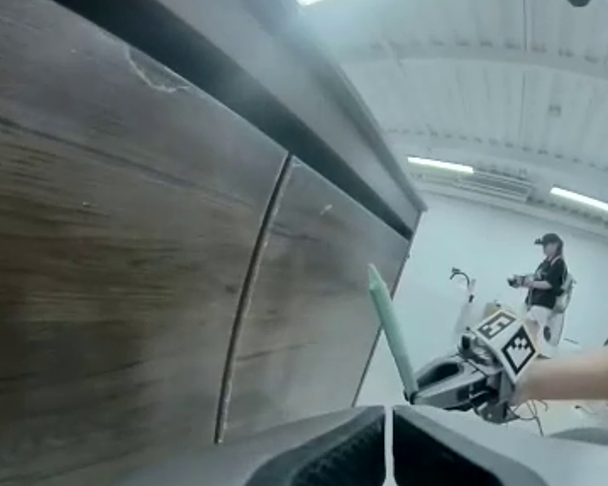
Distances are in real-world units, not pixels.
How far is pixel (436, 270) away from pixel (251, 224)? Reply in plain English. The straight-line distance between pixel (436, 270) and pixel (251, 224) is 477.3 centimetres.
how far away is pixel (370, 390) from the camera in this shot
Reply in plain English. The image puts pixel (370, 390) at a depth of 112.1 centimetres.
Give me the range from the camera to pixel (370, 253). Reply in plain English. The image puts pixel (370, 253) at a depth of 39.8 centimetres.
